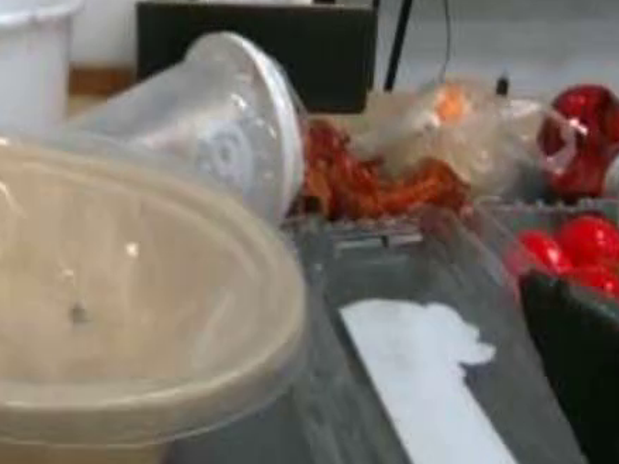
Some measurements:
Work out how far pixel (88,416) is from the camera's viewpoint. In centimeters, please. The camera is 13.0 centimeters from pixel (88,416).
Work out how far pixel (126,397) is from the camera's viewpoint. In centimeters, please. The camera is 13.4 centimeters from pixel (126,397).
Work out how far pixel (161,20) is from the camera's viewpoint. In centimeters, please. The camera is 61.5 centimeters from pixel (161,20).
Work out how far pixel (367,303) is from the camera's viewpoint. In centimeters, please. The camera is 32.7 centimeters from pixel (367,303).
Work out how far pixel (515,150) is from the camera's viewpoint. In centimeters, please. The camera is 48.0 centimeters from pixel (515,150).
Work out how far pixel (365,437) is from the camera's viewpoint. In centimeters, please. The camera is 24.4 centimeters from pixel (365,437).
